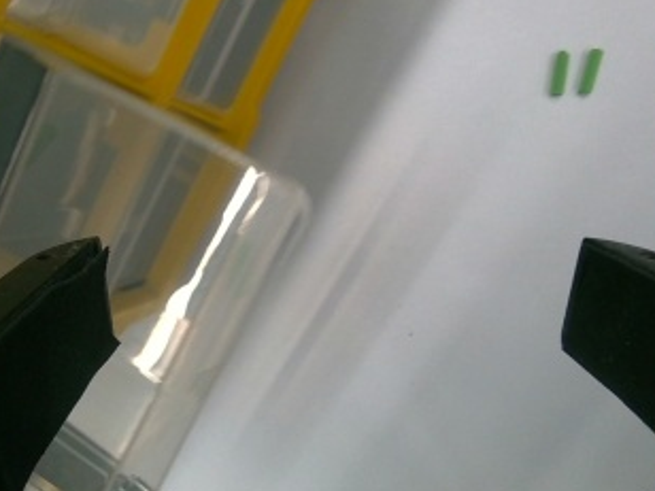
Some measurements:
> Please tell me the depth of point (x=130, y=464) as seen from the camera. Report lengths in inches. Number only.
13.8
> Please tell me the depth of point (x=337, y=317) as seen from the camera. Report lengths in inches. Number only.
12.5
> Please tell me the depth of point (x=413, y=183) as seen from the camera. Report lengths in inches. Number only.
11.9
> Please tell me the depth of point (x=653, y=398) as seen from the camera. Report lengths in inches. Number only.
3.2
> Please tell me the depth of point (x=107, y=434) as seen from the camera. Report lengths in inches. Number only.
13.8
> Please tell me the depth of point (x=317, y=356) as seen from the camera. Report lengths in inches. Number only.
12.6
